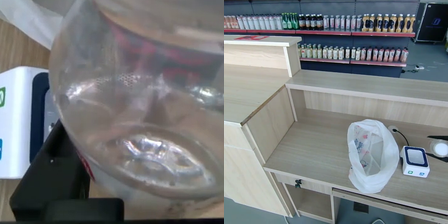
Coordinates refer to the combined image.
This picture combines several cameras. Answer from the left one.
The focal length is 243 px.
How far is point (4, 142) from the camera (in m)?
0.200
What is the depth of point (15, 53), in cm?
25.5
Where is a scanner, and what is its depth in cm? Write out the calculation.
Position in the image: (20, 122)
Edges: (19, 178), (26, 66)
Apparent span = √((26 − 19)² + (178 − 66)²) = 112 px
Physical span ≈ 9.2 cm
Depth = focal length × physical span ÷ apparent span = 243 × 9.2 ÷ 112 = 20.0 cm
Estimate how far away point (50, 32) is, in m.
0.233
